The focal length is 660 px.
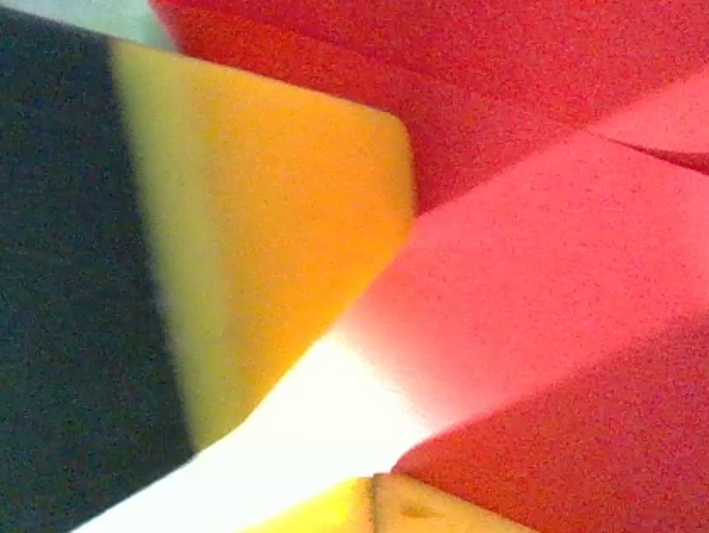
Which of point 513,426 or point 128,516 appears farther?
point 128,516

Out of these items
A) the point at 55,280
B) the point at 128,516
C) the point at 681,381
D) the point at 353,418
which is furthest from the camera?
the point at 128,516

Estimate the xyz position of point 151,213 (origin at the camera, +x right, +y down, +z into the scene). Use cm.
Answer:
(-1.6, -0.4, 5.2)

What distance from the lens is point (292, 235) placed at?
62 mm

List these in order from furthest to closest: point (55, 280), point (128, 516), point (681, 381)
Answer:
point (128, 516), point (681, 381), point (55, 280)

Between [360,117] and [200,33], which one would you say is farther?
[200,33]

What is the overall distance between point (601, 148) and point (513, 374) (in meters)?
0.030

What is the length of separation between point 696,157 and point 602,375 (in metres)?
0.027

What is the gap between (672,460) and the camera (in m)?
0.077

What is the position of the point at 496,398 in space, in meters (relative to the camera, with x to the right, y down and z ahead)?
(0.019, 0.017, 0.086)

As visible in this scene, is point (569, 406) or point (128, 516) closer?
point (569, 406)

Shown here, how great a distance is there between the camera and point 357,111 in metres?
0.070

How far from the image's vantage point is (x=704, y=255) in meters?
0.070

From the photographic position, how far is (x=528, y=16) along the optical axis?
0.072m

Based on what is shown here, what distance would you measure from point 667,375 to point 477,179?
1.23 inches

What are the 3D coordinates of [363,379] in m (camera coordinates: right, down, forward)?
(0.001, 0.016, 0.097)

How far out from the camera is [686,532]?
7.8cm

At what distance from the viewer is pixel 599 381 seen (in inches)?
3.10

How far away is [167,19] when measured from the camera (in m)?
0.096

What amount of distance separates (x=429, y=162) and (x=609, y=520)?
5.0 cm

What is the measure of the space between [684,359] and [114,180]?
6.2cm

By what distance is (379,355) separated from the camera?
9.4 centimetres
